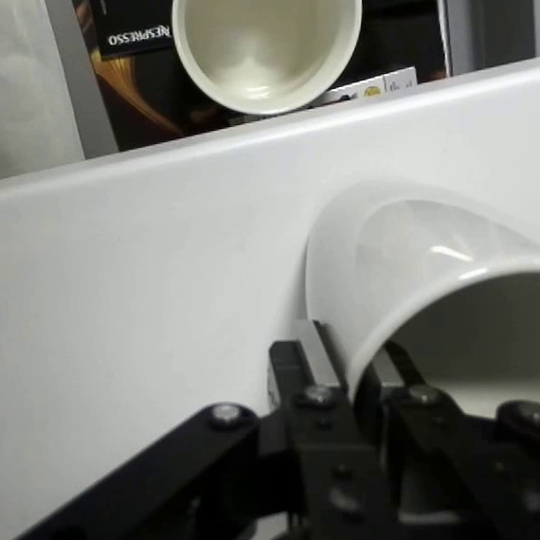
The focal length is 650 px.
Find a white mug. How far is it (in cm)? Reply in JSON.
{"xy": [268, 1], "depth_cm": 36.1}
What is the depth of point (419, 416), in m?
0.119
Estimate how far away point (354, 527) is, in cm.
8.4
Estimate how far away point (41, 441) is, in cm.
26.5
